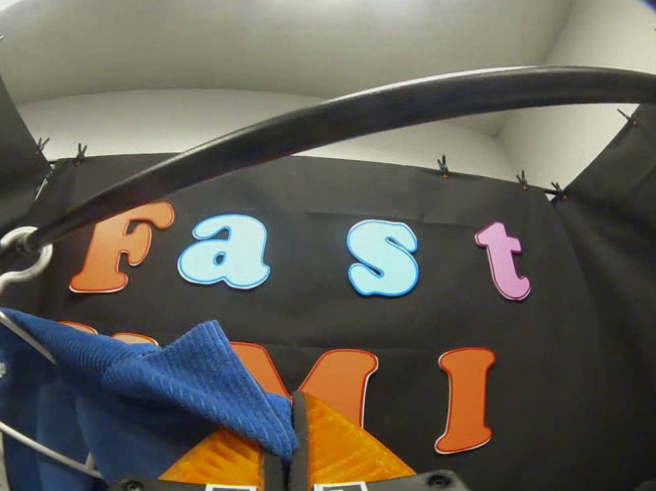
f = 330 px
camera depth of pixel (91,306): 26 in.
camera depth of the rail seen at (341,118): 5 in.
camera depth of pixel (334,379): 26 in.
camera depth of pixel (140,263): 30 in.
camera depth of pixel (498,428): 24 in.
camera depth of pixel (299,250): 33 in.
